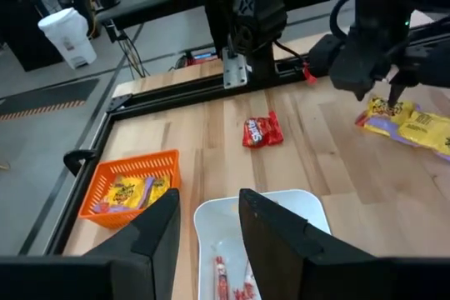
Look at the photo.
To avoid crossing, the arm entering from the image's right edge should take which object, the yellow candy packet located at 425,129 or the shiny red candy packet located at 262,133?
the yellow candy packet
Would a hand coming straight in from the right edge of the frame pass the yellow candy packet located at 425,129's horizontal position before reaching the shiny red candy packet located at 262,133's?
yes
